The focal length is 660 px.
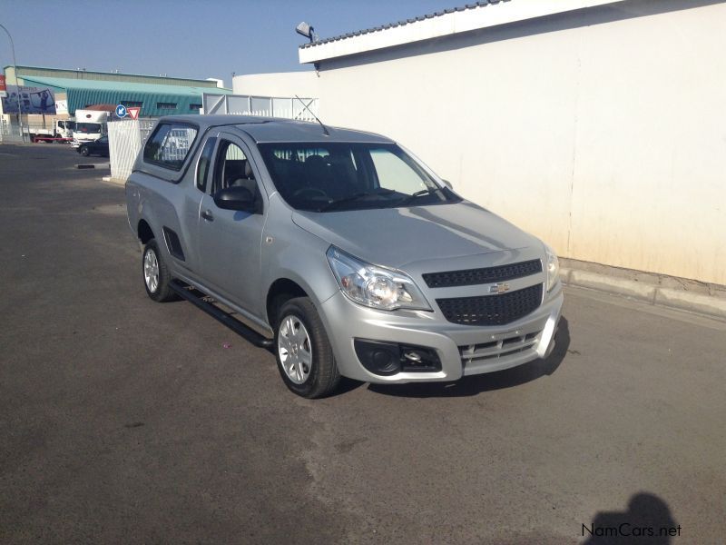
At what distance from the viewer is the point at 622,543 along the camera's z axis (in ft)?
10.1

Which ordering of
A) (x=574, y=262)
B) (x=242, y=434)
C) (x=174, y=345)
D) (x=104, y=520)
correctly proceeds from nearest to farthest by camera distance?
(x=104, y=520) → (x=242, y=434) → (x=174, y=345) → (x=574, y=262)

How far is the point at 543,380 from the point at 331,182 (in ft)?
7.34

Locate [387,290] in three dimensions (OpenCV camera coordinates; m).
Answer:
(0.15, 0.11, 3.97)

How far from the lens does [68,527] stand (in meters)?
3.10

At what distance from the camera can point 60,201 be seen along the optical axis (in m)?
16.7

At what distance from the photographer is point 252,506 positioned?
3.30m

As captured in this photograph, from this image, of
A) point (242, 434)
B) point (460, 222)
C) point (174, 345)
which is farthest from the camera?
point (174, 345)

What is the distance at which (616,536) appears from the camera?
3.13 metres

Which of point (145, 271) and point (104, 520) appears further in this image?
point (145, 271)

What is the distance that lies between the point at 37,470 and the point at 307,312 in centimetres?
178

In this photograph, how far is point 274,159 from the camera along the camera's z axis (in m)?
5.14

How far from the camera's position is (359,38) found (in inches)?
451

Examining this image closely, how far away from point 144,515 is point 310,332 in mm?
1508

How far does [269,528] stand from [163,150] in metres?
4.68

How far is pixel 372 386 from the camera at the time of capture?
4.81m

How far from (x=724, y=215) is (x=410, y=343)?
4.90 m

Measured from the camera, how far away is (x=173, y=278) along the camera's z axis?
6.66 metres

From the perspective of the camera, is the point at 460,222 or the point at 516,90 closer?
the point at 460,222

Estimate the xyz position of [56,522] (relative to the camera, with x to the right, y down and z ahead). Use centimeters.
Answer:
(-146, 120, 313)

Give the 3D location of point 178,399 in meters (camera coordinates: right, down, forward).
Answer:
(-1.29, 0.88, 4.57)

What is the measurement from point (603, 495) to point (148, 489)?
240 centimetres
